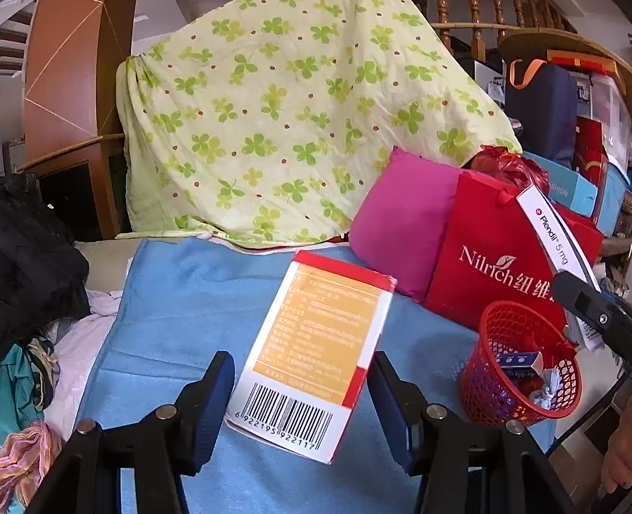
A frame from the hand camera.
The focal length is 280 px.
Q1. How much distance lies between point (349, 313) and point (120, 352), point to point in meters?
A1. 0.566

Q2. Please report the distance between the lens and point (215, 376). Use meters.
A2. 0.089

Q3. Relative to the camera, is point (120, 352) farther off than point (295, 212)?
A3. Nope

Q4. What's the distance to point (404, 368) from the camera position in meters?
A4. 0.471

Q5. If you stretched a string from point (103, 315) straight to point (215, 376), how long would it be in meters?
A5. 0.698

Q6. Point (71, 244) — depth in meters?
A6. 0.688

